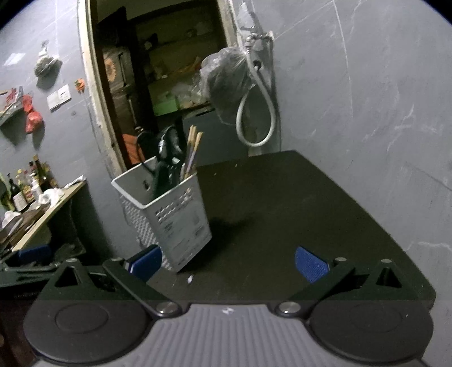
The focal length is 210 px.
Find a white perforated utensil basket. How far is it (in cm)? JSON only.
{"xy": [171, 221], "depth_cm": 32.1}
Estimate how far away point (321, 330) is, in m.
0.043
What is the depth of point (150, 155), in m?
0.337
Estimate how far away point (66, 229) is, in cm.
100.7
